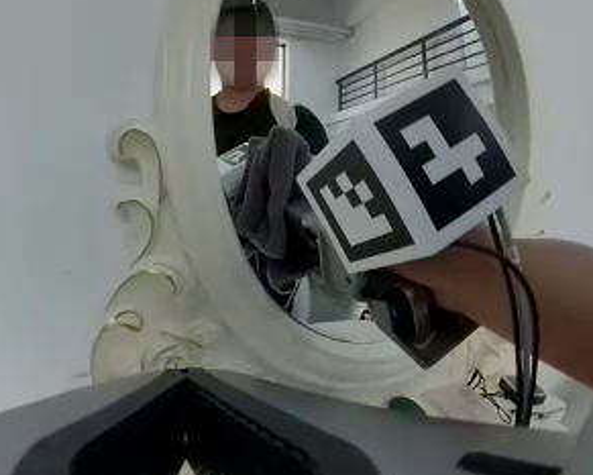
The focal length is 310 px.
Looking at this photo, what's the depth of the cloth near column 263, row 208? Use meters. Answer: It's about 0.280 m away.
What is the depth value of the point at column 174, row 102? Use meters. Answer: The depth is 0.229 m.
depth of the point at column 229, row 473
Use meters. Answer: The camera is 0.082 m from the point at column 229, row 473.
